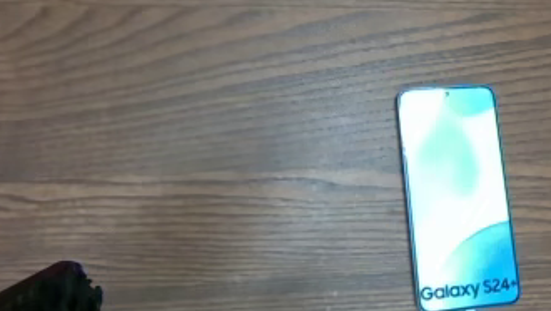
fingertip-to-phone @ (465, 265) distance (centimeters): 30.6
